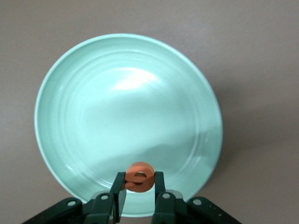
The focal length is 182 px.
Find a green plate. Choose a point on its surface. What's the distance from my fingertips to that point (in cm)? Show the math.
Where the fingertips would meet: at (139, 182), depth ≈ 16.4 cm
Green plate: at (126, 107), depth ≈ 20.2 cm
Ahead = object depth − fingertip depth = 20.2 − 16.4 = 3.8 cm
Right of the fingertips ≈ -1.7 cm
Down from the fingertips ≈ -6.9 cm
Straight-line distance = √(ahead² + right² + down²) = √(3.8² + (-1.7)² + (-6.9)²) = 8.1 cm
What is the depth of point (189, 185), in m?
0.20
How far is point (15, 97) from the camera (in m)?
0.22
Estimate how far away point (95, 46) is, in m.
0.18
